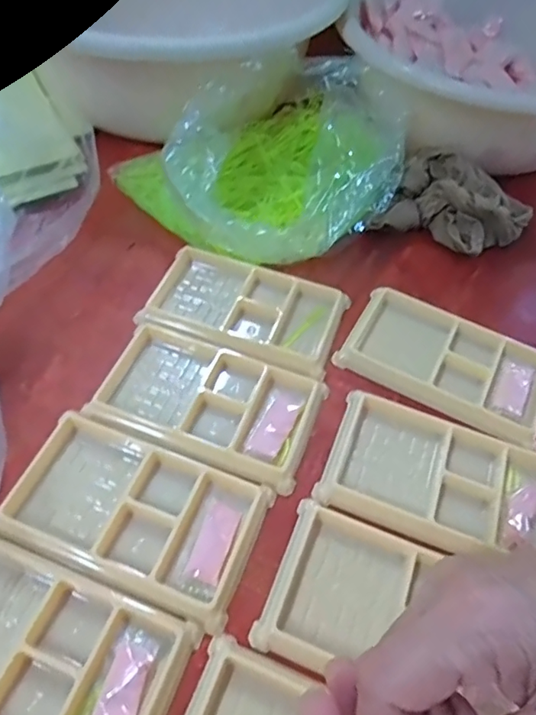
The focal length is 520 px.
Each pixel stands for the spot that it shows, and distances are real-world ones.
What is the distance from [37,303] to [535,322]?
14.58 inches

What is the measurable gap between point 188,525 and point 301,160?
333 millimetres

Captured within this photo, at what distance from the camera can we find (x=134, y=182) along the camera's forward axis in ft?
1.46

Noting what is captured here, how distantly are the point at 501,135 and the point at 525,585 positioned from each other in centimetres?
38.6

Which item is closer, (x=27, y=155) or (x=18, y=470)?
(x=18, y=470)

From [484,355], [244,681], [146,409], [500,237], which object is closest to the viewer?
[244,681]

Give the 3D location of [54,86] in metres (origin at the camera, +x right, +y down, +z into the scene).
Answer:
(-0.191, -0.242, 0.469)

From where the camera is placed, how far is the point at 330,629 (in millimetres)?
265

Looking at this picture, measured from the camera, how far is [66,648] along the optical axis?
25.5cm

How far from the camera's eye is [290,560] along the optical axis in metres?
0.28

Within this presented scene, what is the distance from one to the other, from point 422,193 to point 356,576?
11.97 inches

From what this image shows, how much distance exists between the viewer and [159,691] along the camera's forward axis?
0.805 ft

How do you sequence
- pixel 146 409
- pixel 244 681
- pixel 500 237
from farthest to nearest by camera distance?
1. pixel 500 237
2. pixel 146 409
3. pixel 244 681

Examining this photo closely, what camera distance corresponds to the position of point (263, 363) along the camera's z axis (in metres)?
0.35

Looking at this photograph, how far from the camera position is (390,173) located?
40.8 cm

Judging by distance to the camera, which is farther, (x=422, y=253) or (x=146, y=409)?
(x=422, y=253)

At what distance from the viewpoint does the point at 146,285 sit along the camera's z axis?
39.8 cm

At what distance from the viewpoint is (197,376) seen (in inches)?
13.76

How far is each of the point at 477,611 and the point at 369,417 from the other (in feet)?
0.59

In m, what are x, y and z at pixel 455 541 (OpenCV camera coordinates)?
(0.102, 0.101, 0.286)

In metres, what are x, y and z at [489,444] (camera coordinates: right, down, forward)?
(0.136, 0.053, 0.322)

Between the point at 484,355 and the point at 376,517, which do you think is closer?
the point at 376,517

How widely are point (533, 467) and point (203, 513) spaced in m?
0.20
